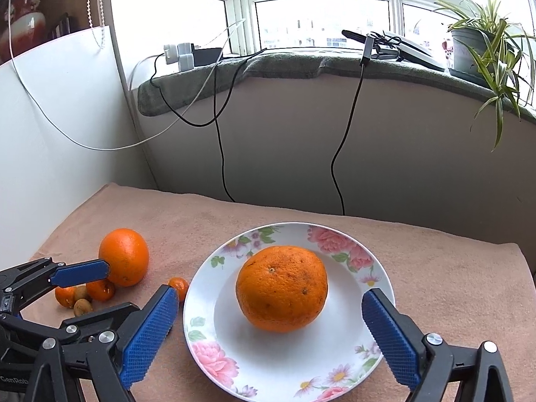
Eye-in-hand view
1. With pixel x increasing to the right, is the pink cloth @ x=442, y=291's x-coordinate minus the image centre's x negative or positive?
positive
2. If a hook dragged the pink cloth @ x=442, y=291 horizontally until it reached the nearer side edge of the picture, would it move left or right?
right
